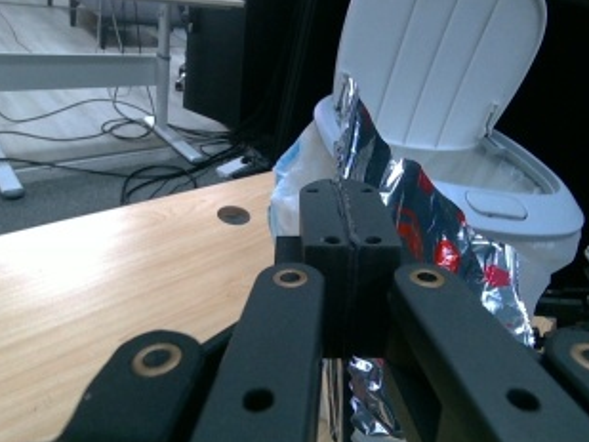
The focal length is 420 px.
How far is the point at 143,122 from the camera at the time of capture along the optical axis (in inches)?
88.94

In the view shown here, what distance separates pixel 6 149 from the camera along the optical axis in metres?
1.79

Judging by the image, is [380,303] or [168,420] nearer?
[168,420]

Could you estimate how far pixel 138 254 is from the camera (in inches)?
20.19

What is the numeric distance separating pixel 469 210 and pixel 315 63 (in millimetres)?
1537

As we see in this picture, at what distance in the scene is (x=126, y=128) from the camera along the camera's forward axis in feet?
7.12

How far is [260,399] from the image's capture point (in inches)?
2.13

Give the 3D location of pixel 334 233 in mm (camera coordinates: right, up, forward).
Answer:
(9, -3, 90)

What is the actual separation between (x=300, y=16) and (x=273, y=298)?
1.71 meters

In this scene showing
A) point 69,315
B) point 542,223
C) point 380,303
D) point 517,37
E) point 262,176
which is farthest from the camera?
point 262,176

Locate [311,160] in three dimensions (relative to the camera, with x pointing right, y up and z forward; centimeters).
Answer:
(1.4, 4.7, 32.6)

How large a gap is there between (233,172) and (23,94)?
1.26 metres

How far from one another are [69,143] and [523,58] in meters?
2.02

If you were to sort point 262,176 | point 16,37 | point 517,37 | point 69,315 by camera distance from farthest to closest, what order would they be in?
point 16,37 → point 262,176 → point 69,315 → point 517,37

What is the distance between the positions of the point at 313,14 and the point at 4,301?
1428 millimetres

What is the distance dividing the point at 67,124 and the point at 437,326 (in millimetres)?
2373

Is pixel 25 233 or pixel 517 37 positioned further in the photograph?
pixel 25 233

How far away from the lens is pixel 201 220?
595 mm

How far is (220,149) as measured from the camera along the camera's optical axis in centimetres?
218.1

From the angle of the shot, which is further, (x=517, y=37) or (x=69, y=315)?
(x=69, y=315)

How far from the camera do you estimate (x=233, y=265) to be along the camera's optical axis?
20.90 inches

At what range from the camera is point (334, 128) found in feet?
0.99

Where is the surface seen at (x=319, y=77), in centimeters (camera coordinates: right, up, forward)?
(10.2, 58.9, 169.0)
